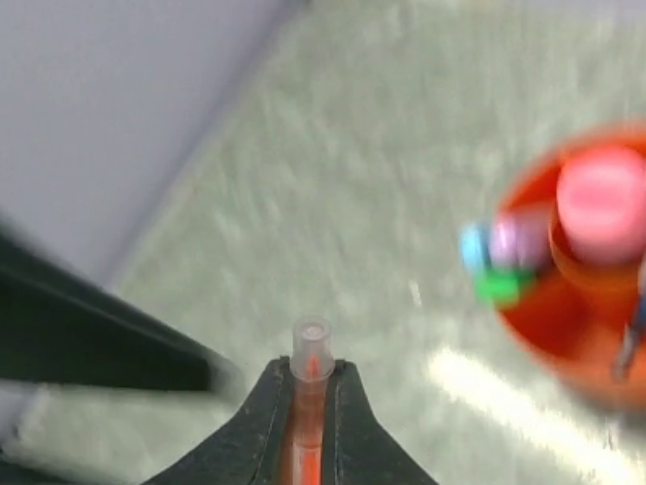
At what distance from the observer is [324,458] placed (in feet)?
0.28

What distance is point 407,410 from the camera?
1.533ft

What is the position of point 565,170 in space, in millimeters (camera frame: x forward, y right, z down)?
(389, 147, -44)

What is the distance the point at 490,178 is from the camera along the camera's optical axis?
1.712 feet

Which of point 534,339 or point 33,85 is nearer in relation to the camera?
point 534,339

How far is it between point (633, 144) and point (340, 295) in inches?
10.28

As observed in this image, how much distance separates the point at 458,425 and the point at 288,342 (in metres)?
0.17

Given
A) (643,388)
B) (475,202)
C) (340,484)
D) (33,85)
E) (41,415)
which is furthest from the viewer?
(41,415)

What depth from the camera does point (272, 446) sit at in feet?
0.30

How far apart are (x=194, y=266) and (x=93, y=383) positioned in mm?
519

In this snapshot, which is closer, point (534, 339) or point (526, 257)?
point (526, 257)

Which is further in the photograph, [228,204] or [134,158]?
[134,158]

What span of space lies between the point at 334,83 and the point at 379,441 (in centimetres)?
60.8

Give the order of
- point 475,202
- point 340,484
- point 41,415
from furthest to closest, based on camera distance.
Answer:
point 41,415 → point 475,202 → point 340,484

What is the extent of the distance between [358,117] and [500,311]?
0.32 meters

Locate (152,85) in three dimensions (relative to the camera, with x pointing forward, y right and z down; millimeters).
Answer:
(709, -184, -168)

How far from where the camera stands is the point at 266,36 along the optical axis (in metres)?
0.79

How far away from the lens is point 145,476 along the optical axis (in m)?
0.57

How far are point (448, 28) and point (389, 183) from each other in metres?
0.17

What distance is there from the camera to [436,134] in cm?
57.0

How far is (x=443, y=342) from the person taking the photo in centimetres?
47.8

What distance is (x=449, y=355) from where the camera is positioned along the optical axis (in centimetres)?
47.0

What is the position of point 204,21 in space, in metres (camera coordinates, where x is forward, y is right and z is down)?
(0.726, -0.130, -0.241)
